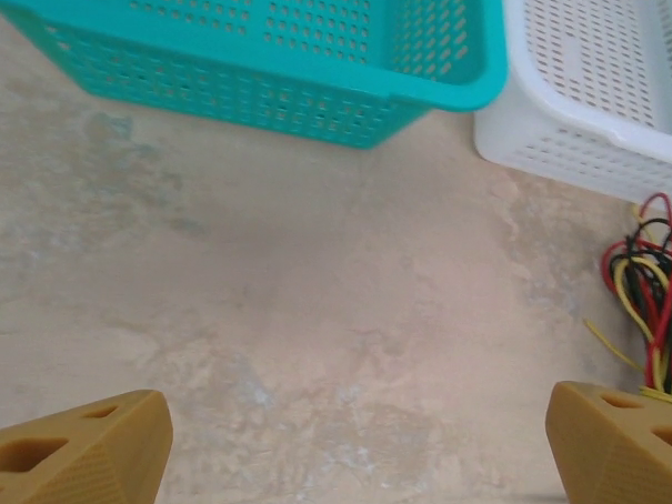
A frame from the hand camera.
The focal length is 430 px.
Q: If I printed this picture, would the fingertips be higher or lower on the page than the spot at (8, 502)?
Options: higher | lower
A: higher
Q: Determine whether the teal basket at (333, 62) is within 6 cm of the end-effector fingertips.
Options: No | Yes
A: No
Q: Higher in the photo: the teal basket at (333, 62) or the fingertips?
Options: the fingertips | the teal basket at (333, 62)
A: the teal basket at (333, 62)
